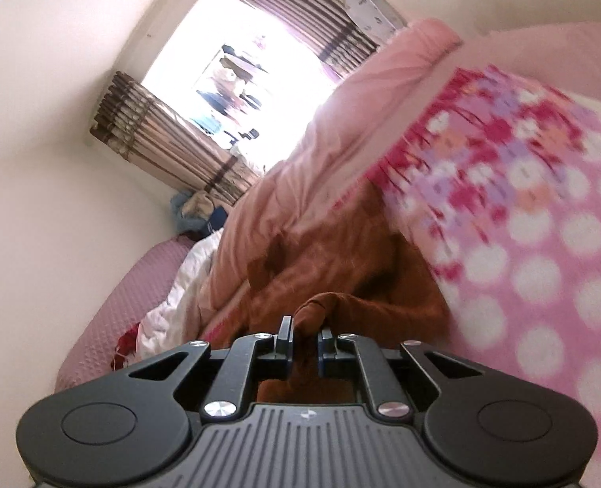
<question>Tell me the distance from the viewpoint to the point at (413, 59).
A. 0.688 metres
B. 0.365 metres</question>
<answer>A. 0.688 metres</answer>
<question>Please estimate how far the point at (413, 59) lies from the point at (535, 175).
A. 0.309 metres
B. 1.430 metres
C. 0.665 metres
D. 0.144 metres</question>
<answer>C. 0.665 metres</answer>
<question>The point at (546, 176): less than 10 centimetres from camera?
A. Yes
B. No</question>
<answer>B. No</answer>
